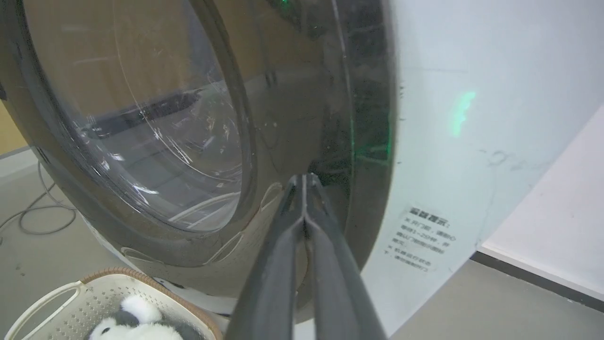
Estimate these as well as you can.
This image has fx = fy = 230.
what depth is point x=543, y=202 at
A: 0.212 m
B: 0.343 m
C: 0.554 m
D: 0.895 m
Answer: C
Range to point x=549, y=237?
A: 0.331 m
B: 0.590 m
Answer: B
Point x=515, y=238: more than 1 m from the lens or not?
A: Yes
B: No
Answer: B
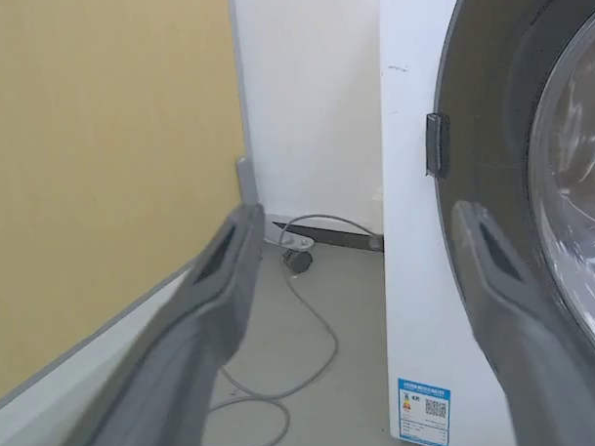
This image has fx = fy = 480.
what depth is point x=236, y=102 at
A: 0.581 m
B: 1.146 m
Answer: B
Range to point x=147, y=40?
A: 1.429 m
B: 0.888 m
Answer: B
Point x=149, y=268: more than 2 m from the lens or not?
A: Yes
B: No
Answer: B
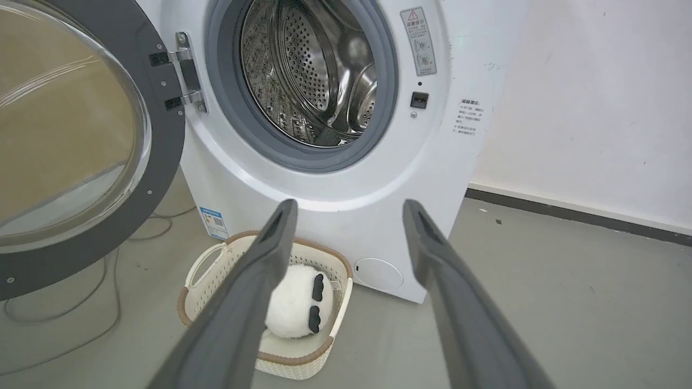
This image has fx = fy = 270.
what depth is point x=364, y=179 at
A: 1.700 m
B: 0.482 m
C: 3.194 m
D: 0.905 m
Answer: B
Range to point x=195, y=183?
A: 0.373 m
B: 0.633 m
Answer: B
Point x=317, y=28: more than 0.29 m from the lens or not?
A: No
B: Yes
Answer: B
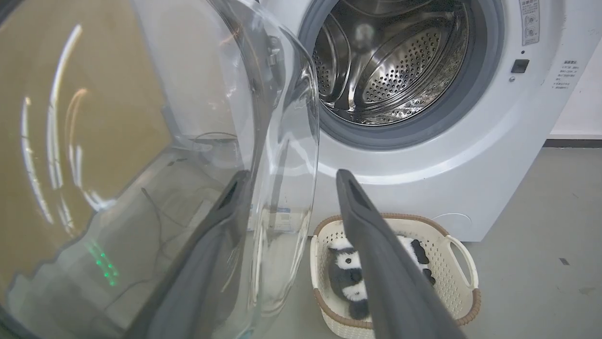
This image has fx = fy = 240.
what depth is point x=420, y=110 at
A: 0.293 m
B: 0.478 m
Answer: B
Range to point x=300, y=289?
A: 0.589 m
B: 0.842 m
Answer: A
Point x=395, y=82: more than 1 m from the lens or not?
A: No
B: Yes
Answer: A
